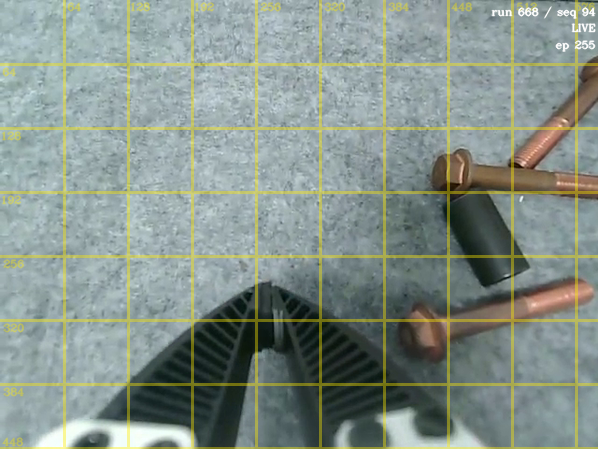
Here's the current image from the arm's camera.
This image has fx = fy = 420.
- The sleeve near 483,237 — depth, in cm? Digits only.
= 15.7
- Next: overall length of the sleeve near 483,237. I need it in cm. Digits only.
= 3.4
